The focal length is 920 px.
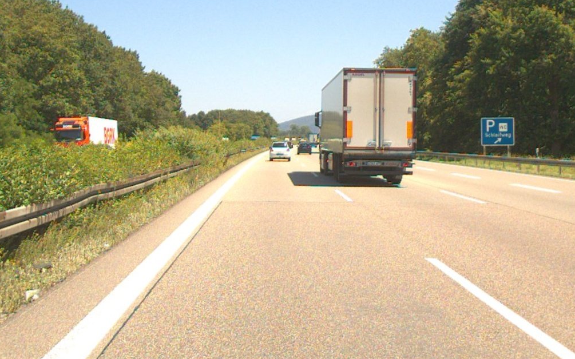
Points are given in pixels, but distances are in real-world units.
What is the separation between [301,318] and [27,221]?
470cm

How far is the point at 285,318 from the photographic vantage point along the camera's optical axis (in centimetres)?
809

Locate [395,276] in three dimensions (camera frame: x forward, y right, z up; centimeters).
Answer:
(1074, 124, -107)

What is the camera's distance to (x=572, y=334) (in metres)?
7.48

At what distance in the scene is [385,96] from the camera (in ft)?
103

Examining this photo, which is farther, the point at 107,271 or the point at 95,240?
the point at 95,240

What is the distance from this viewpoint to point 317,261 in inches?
465

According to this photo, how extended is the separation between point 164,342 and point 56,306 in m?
1.78

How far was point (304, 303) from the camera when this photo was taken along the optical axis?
8.80 meters

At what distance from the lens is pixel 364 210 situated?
20.6 meters

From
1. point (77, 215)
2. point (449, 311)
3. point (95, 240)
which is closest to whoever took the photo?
point (449, 311)

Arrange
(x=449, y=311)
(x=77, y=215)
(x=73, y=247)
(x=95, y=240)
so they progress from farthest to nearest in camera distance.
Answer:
1. (x=77, y=215)
2. (x=95, y=240)
3. (x=73, y=247)
4. (x=449, y=311)

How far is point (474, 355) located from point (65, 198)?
792cm

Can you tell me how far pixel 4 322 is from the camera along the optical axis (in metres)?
8.01

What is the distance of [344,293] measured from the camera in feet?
30.7

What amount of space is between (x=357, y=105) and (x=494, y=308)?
903 inches

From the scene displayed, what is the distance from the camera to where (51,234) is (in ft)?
41.8

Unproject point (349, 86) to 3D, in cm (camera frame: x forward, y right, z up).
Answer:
(3086, 207, 297)

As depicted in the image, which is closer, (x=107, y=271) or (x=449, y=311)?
(x=449, y=311)

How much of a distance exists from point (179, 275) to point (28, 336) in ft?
11.1

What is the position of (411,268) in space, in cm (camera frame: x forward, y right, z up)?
(1127, 150, -104)

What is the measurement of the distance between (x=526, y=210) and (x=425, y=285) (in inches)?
472
